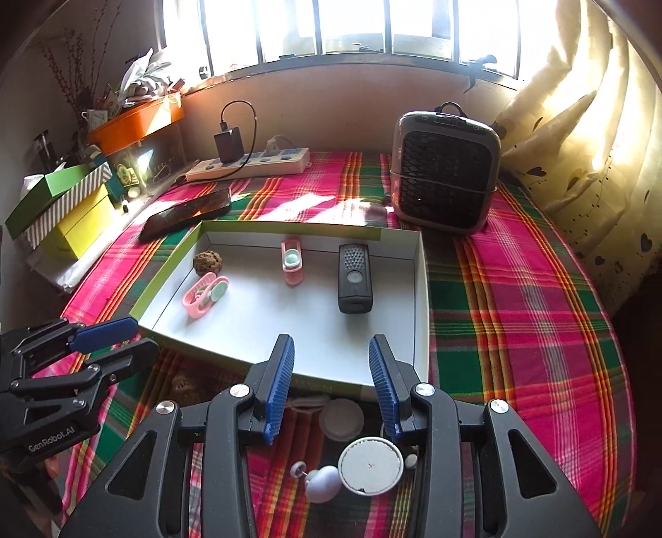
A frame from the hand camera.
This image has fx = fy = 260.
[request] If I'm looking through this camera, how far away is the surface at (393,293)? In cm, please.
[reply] 21.6 centimetres
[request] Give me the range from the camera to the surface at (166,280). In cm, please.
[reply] 21.8 centimetres
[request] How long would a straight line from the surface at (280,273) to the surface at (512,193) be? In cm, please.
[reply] 42.6 centimetres
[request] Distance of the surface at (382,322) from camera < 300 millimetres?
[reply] yes
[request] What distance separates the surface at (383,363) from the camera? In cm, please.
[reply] 9.6 centimetres
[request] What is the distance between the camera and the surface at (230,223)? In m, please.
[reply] 0.257 metres
